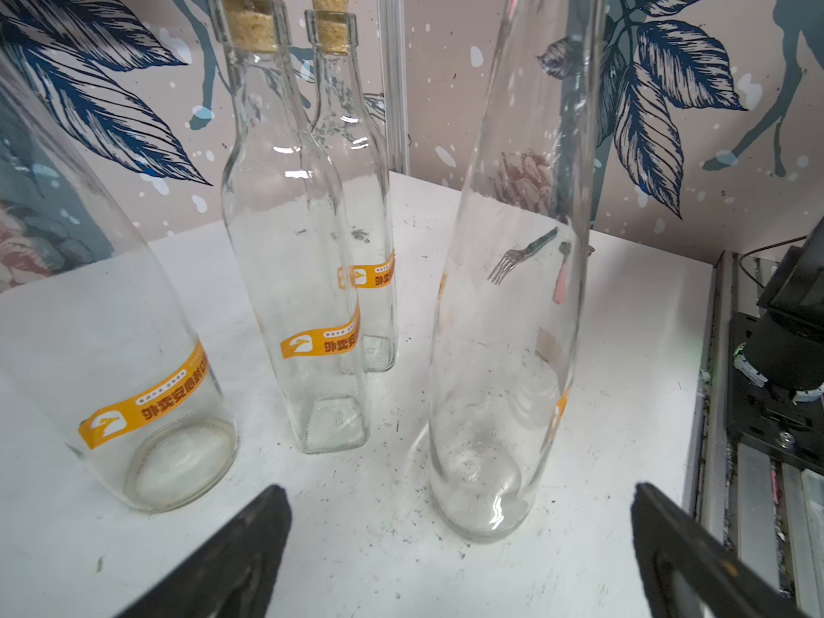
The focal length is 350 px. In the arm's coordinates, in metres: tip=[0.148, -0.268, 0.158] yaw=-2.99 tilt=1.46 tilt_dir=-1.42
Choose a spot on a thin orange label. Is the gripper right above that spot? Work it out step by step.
Thin orange label: at (368, 275)
Spot straight below the gripper: below the picture
Gap right in the picture ≈ -0.069 m
Gap up in the picture ≈ 0.190 m
Picture right, in the arm's axes = (cos(yaw), sin(yaw)) = (cos(-2.99), sin(-2.99)) = (-0.989, -0.151)
Picture up, in the arm's axes = (-sin(yaw), cos(yaw)) = (0.151, -0.989)
Move = gap right × picture right + gap up × picture up = -0.069 × (-0.989, -0.151) + 0.190 × (0.151, -0.989) = (0.097, -0.177) m
Goal = tip + move = (0.148, -0.268) + (0.097, -0.177) = (0.245, -0.445) m
Length of the move = √(0.097² + (-0.177)²) = 0.202 m
Lined up (within 0.02 m)? 0.202 ≥ 0.02, so no
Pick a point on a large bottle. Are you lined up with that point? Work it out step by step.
Large bottle: at (73, 312)
Spot straight below the gripper: below the picture
Gap right in the picture ≈ -0.172 m
Gap up in the picture ≈ 0.074 m
Picture right, in the arm's axes = (cos(yaw), sin(yaw)) = (cos(-2.99), sin(-2.99)) = (-0.989, -0.151)
Picture up, in the arm's axes = (-sin(yaw), cos(yaw)) = (0.151, -0.989)
Move = gap right × picture right + gap up × picture up = -0.172 × (-0.989, -0.151) + 0.074 × (0.151, -0.989) = (0.181, -0.047) m
Goal = tip + move = (0.148, -0.268) + (0.181, -0.047) = (0.329, -0.315) m
Length of the move = √(0.181² + (-0.047)²) = 0.187 m
Lined up (within 0.02 m)? 0.187 ≥ 0.02, so no
